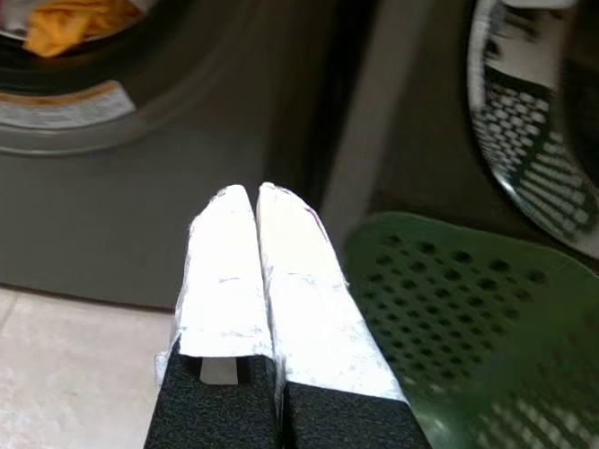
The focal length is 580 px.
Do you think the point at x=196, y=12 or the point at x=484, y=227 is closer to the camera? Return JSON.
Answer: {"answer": "point at x=196, y=12"}
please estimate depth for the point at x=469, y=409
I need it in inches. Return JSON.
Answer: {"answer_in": 30.9}
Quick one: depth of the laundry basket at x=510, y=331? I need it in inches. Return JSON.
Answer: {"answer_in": 27.6}
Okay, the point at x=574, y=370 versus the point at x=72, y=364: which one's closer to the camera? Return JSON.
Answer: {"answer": "point at x=574, y=370"}
